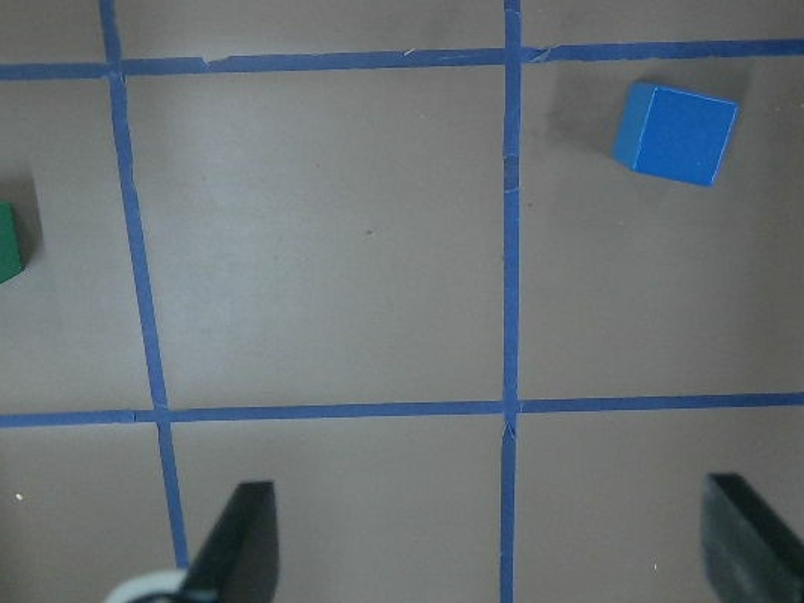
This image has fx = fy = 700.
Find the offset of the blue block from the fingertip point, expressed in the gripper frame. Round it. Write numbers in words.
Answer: Right by twelve centimetres / up by nine centimetres / forward by twenty-five centimetres
